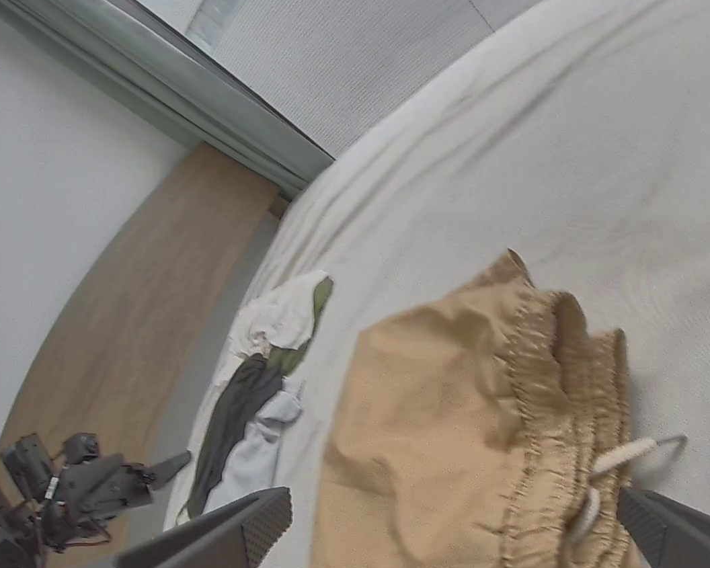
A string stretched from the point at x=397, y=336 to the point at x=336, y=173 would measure 957 mm.
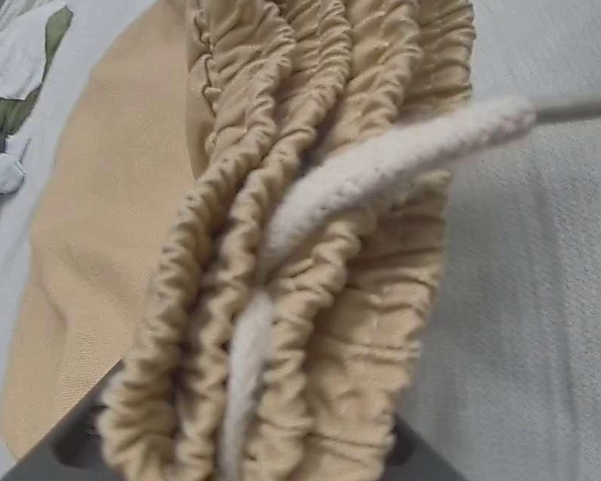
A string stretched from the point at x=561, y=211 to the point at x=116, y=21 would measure 355 mm.
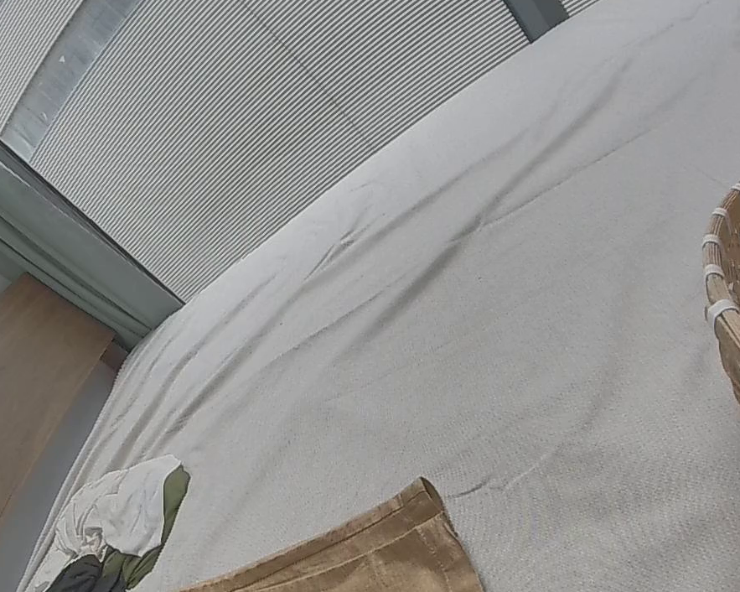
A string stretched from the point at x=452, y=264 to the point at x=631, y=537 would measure 342 mm.
